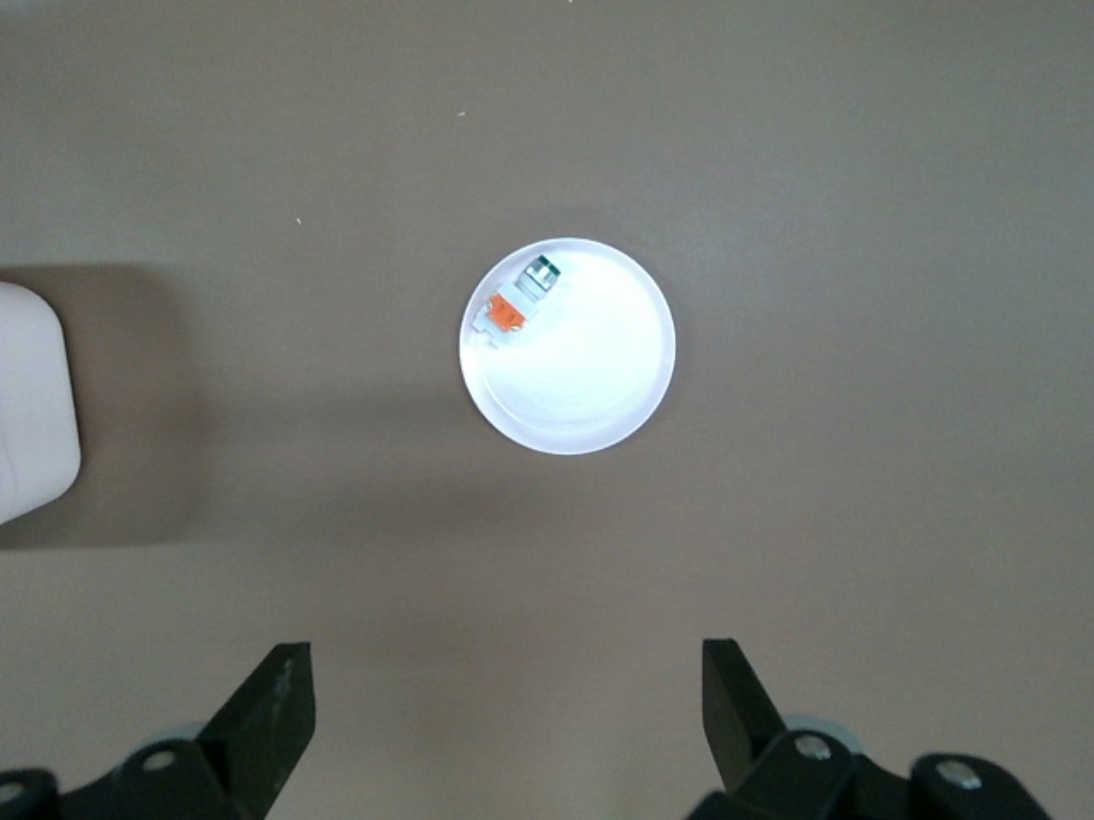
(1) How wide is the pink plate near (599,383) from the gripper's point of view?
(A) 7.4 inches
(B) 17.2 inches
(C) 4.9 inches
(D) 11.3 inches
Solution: (A)
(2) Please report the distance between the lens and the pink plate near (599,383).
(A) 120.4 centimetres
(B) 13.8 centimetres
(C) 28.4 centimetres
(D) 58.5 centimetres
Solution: (D)
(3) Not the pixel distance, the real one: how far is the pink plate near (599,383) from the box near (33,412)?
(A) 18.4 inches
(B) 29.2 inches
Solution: (A)
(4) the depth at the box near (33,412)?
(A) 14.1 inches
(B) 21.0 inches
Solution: (B)
